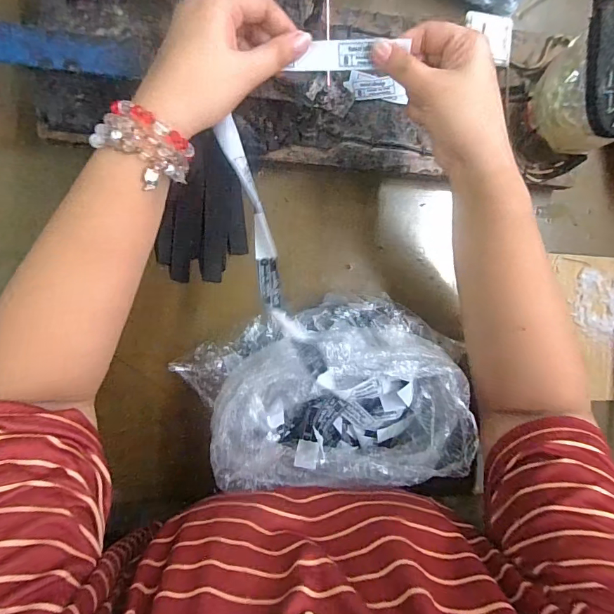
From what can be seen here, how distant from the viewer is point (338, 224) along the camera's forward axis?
408mm

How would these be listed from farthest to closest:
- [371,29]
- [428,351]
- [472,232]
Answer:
[371,29] > [428,351] > [472,232]

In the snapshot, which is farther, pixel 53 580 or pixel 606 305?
pixel 606 305

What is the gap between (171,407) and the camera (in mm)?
395

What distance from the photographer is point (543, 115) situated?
35.9cm

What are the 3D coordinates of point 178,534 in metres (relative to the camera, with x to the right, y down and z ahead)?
(-0.087, 0.154, 0.274)

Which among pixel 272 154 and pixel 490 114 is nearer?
pixel 490 114

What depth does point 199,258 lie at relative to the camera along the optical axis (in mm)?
390

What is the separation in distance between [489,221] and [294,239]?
0.598 ft

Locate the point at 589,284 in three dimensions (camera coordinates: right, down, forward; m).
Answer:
(0.307, -0.024, 0.442)

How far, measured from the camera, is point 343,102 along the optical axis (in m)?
0.332

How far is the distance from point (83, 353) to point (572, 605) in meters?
0.336

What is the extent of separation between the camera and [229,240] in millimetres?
387

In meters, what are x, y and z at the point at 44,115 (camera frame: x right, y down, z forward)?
(-0.212, -0.155, 0.324)

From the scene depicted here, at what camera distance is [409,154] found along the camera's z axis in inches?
15.35

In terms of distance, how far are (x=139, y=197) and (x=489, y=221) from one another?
24.6 centimetres

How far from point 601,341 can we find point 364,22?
0.413m

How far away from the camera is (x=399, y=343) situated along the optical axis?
13.85 inches

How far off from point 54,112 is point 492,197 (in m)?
0.350

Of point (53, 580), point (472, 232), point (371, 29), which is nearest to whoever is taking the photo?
point (53, 580)

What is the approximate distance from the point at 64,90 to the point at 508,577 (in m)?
0.482

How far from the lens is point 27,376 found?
270 mm
